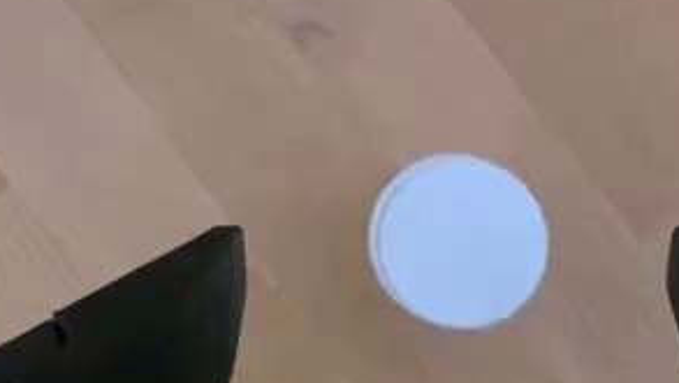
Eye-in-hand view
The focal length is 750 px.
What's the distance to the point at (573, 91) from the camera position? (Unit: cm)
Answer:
It's about 22 centimetres away.
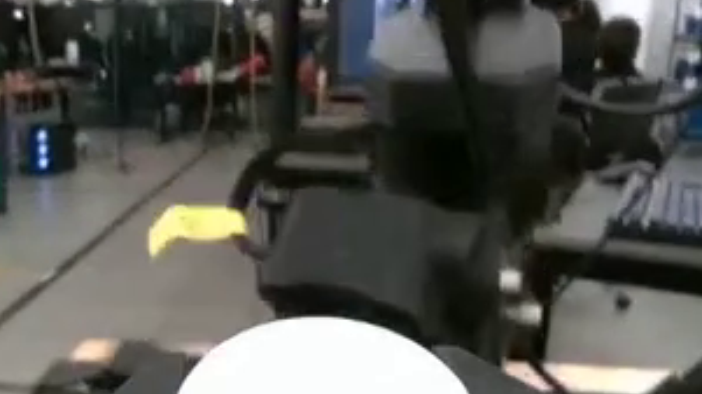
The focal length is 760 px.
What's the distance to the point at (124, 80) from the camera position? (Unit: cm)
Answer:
It's about 612 centimetres away.
